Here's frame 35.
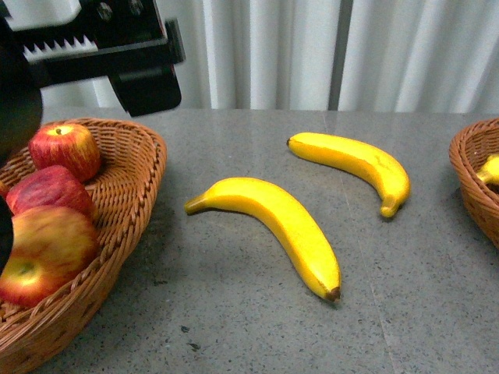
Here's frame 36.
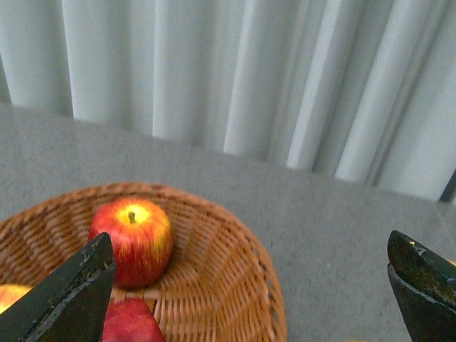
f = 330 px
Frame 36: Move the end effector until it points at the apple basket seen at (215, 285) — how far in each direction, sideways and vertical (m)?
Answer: Left: 0.008 meters and down: 0.166 meters.
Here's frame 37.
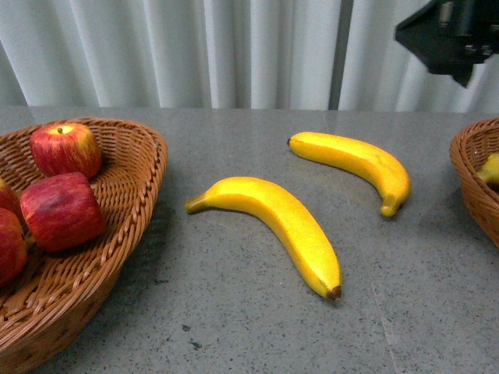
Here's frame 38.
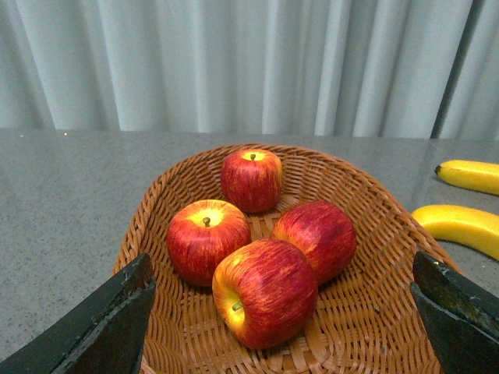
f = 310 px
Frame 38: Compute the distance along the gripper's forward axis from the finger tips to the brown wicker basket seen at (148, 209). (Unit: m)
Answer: 0.155 meters.
